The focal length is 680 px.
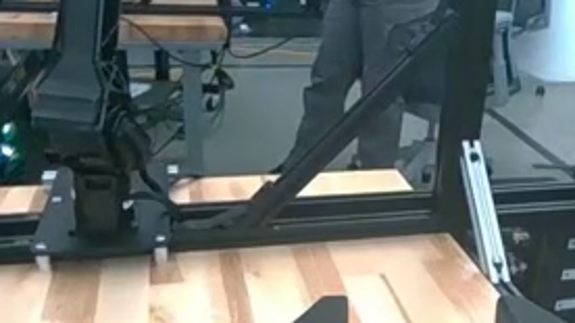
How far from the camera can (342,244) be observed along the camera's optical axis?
0.707m

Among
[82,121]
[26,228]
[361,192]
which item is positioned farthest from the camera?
[361,192]

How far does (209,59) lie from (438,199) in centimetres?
128.4

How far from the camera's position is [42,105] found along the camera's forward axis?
61.0 cm

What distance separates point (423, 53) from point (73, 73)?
0.320m

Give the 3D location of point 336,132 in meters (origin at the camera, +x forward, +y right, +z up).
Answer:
(0.676, 0.051, 0.028)

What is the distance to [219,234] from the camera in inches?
27.41

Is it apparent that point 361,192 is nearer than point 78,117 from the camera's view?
No

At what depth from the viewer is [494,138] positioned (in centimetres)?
350.5

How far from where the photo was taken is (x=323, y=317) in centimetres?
9.4

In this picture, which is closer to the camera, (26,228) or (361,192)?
(26,228)

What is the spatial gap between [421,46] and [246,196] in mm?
267

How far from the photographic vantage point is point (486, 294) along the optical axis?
2.029 feet

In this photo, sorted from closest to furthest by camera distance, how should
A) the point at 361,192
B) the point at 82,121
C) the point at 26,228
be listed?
the point at 82,121 → the point at 26,228 → the point at 361,192

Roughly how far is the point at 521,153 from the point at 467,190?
9.347ft

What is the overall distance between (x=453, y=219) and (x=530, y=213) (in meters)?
0.098

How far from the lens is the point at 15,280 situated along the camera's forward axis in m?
0.640

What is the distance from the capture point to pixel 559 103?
3.537 m

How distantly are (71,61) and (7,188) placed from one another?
0.908 ft

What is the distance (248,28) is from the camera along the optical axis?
292.7 cm

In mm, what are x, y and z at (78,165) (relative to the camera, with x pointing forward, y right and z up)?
(651, -191, -5)

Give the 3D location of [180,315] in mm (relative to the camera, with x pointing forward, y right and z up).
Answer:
(588, -91, -134)
